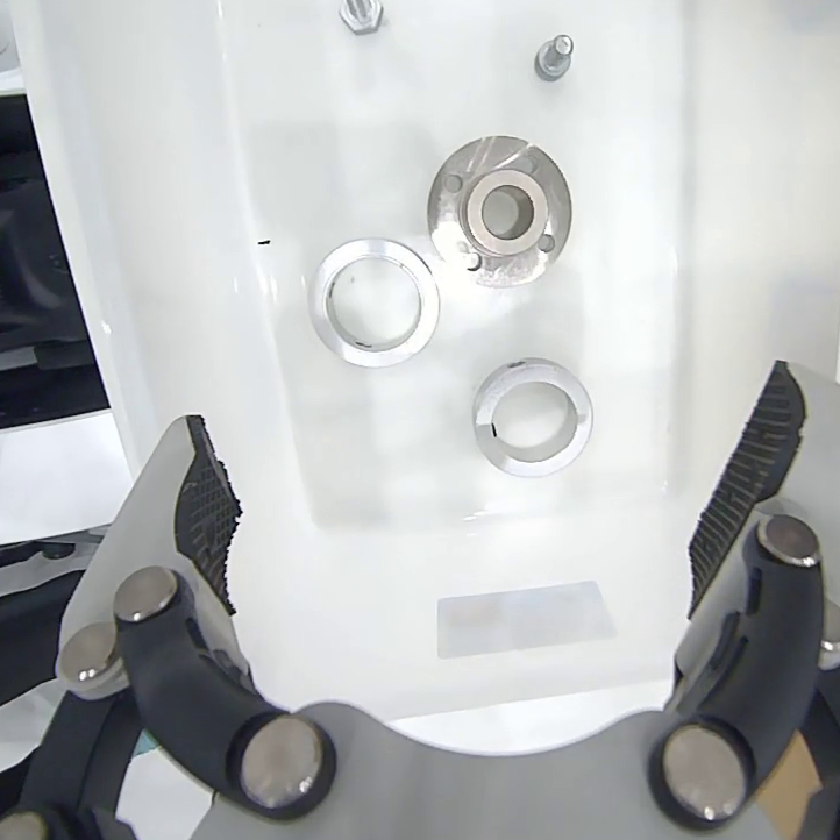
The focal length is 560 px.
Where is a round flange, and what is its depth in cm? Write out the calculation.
Position in the image: (493, 177)
Edges: (499, 136), (499, 286)
Apparent size = 286 − 136 = 150 px
Physical size ≈ 5.8 cm
Depth = focal length × physical size ÷ apparent size = 560 × 5.8 ÷ 150 = 21.7 cm
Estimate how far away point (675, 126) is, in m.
0.220
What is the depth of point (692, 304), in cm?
24.1
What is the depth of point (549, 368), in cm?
22.8
